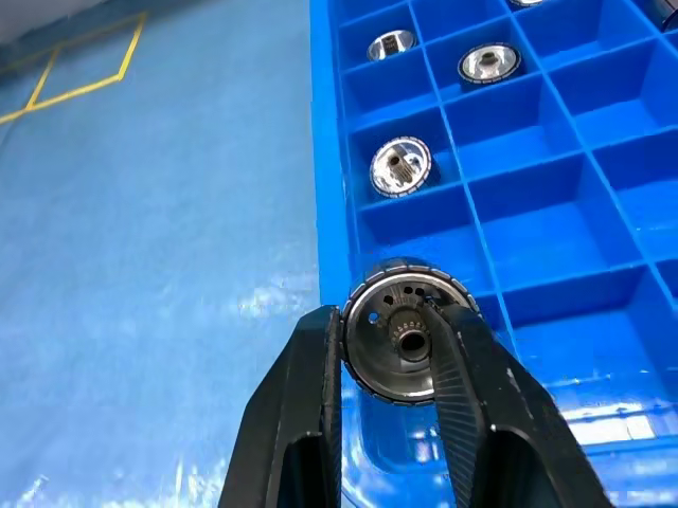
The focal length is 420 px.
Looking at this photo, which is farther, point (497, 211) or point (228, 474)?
point (497, 211)

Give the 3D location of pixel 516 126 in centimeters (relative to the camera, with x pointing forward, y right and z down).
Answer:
(23.0, 9.8, -7.3)

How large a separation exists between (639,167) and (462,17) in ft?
0.54

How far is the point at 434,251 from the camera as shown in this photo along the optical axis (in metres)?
0.21

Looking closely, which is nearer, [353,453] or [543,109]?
[353,453]

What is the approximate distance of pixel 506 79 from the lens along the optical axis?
0.23 metres

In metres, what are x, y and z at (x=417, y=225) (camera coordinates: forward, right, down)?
(0.210, 0.039, -0.016)

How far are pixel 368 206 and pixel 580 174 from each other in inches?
3.76

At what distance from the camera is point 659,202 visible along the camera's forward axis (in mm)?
189

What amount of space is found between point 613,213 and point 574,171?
30 millimetres

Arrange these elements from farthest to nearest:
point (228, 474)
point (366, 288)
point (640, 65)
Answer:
point (640, 65) > point (366, 288) > point (228, 474)

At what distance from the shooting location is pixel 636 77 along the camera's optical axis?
0.21 metres

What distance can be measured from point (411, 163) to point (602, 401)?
0.13 meters

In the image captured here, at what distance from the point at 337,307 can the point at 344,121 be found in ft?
0.50

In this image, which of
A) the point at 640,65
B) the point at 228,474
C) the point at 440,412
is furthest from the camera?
the point at 640,65

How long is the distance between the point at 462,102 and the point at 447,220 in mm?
65

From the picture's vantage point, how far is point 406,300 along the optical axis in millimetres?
105

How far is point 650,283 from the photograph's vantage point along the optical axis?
14.7cm

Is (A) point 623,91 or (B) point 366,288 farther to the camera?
(A) point 623,91

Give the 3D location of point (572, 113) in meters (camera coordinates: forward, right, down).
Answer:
(0.223, 0.125, -0.078)

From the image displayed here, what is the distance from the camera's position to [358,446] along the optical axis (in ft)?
0.41

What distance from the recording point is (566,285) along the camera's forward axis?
159 millimetres

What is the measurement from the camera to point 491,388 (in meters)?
0.07
